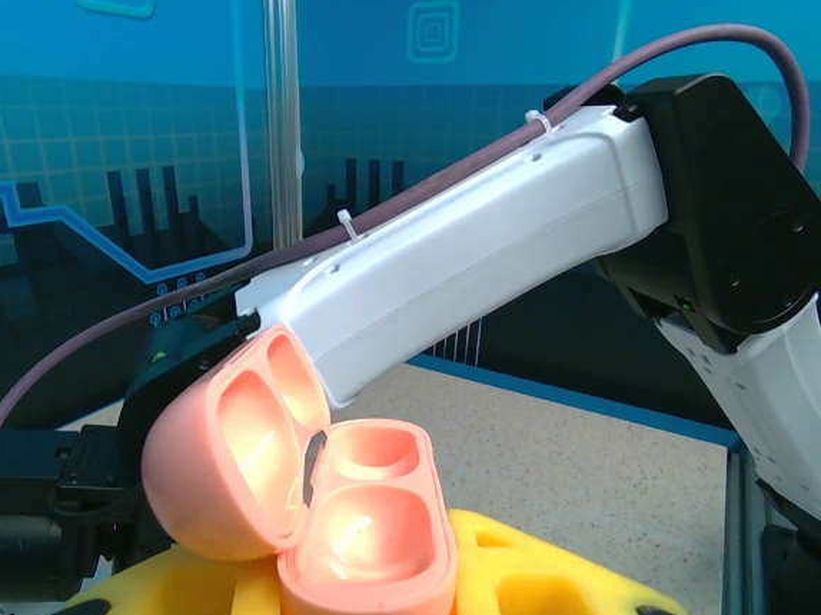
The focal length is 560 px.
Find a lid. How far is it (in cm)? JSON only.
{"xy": [246, 485], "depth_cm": 6.1}
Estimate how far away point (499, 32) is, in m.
0.72
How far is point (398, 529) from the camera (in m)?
0.07
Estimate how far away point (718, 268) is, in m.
0.23
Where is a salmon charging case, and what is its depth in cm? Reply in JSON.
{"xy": [378, 521], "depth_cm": 7.5}
